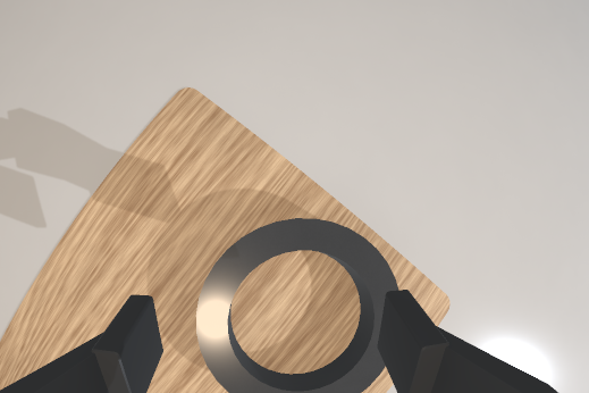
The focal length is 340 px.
**Question:** Is the gripper pointing at the spot at pixel (279, 386) tightly enough, meaning within 3.1 cm? (yes/no)
**Answer:** no

**Question:** sideways + vertical offset from gripper axis to the spot at pixel (585, 189)
I need it in centimetres. A rough figure will do.
**Answer:** The offset is 28 cm right and 3 cm up.

**Question:** Would the gripper have to move left or right to meet the roll of tape at (310, 384)?
**Answer:** Pretty sure it's right.

**Question:** In the image from the wrist camera, what shift lines the gripper up on the spot at pixel (325, 225)? I need it in centimetres. A rough figure will do.
**Answer:** 3 cm right and 2 cm up, roughly.

**Question:** If the end effector travels 2 cm straight along where it's pointed, does it stop short of the roll of tape at (310, 384)? (yes/no)
**Answer:** yes

